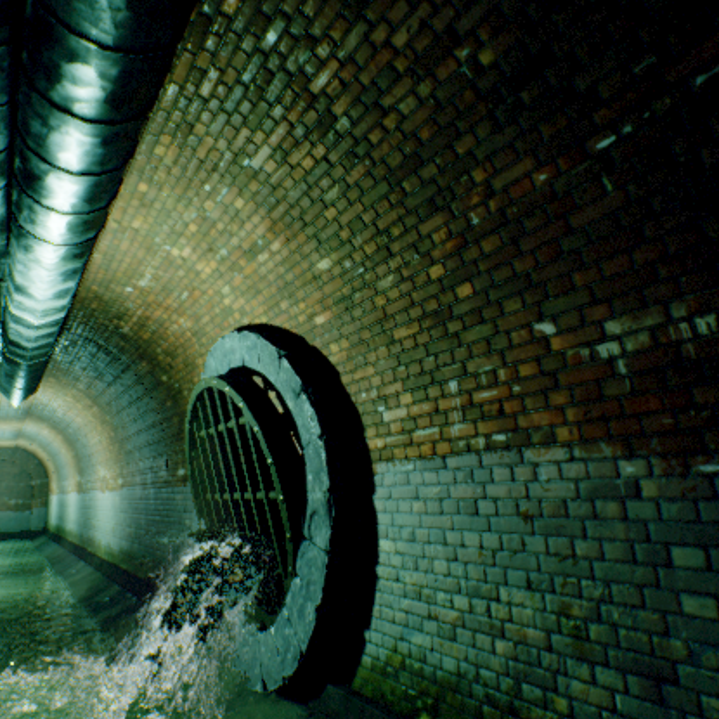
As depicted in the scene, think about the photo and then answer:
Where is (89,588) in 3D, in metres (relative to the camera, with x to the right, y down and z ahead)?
(-5.89, 4.92, 11.92)

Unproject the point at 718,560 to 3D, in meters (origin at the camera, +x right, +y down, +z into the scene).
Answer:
(1.42, 0.79, 2.39)

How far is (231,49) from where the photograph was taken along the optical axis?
10.6 ft

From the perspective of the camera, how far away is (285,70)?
3.27 m

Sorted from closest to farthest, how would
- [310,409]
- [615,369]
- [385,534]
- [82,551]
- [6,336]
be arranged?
[615,369]
[385,534]
[310,409]
[6,336]
[82,551]

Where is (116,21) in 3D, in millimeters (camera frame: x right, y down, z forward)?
(-899, -1252, 1912)

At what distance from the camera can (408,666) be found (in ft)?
12.8

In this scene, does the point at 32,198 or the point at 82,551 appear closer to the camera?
the point at 32,198

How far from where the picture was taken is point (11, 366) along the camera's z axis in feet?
23.9

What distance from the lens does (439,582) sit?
3708 millimetres

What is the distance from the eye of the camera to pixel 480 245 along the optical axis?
3.28m

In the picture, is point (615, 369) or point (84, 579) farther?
point (84, 579)

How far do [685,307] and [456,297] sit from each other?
4.35 ft

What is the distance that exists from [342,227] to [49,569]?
16698 millimetres

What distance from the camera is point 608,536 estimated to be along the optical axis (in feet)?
9.08

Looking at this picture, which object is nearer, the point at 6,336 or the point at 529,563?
the point at 529,563

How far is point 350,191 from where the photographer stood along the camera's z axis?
3.78 m

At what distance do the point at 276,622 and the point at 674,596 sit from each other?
11.2 feet

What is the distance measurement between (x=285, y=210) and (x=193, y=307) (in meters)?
2.54

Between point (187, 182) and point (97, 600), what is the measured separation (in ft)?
30.8

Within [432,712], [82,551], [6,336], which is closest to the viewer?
[432,712]

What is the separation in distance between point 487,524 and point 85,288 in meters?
6.00

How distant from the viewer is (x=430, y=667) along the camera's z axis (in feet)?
12.2
